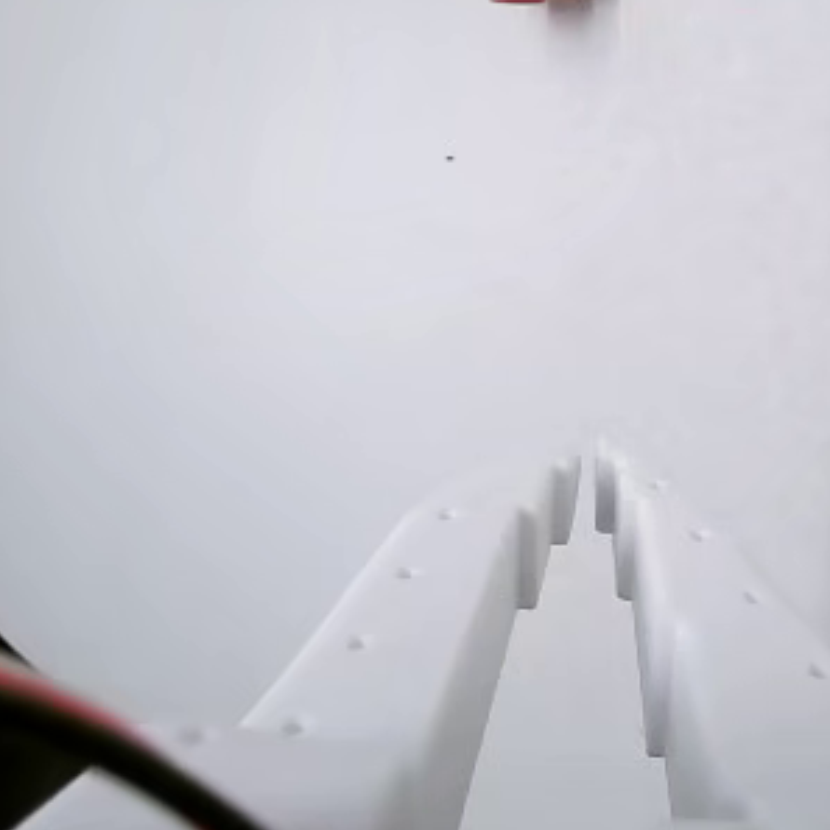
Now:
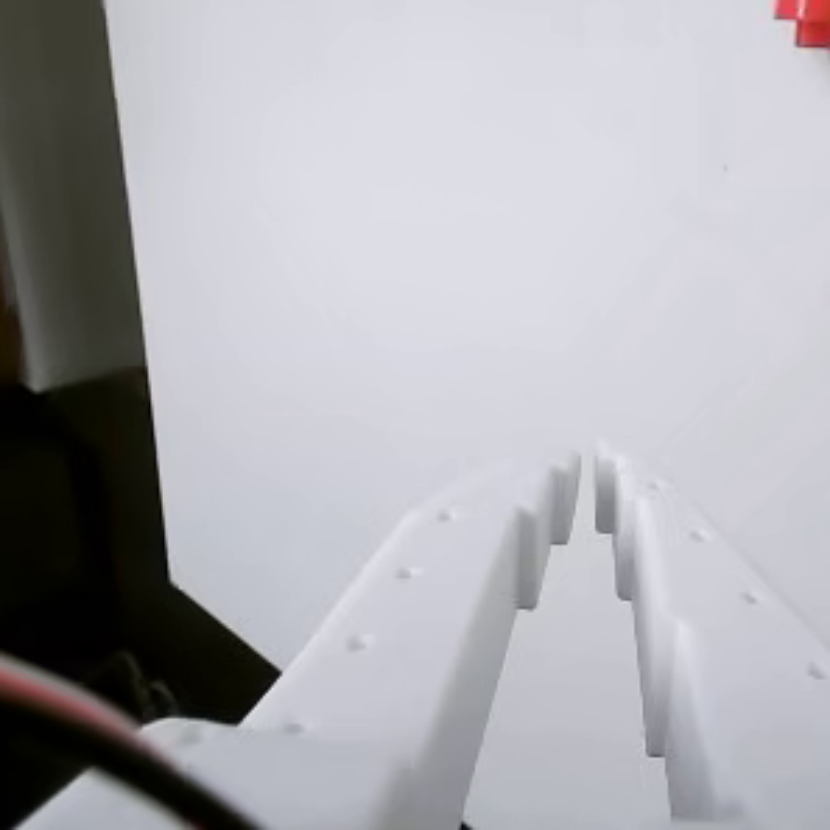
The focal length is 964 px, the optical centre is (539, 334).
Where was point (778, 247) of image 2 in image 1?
[516, 263]
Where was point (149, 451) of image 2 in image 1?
hidden
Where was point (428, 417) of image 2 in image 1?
[196, 456]
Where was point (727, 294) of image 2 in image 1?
[470, 321]
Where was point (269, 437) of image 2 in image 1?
[56, 470]
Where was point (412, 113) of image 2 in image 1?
[138, 95]
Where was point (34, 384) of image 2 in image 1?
out of view
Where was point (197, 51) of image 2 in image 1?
out of view
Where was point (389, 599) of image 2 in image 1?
on the gripper
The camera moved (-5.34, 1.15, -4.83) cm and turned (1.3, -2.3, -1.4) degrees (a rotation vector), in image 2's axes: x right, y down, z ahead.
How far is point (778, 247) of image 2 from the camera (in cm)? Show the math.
In image 1: (516, 263)
Lens distortion: small
Corrected for the turn = (516, 263) rotated by (-1.3, 2.3, 1.4) degrees = (556, 285)
Shift in x = 556 - 778 = -222 px
Pixels from centre = 556 - 539 = 17 px
Depth = (focal length * move right - pixels from centre * move ahead) / shift = (964 * (-5.34) - 17 * (-4.83)) / (-222) = (-5147.76 - (-82.11)) / (-222) = -5065.65 / (-222) = 22.8 cm
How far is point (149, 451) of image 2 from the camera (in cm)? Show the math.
In image 1: hidden, so can't triangulate
Depth by eye ~ 255.1 cm
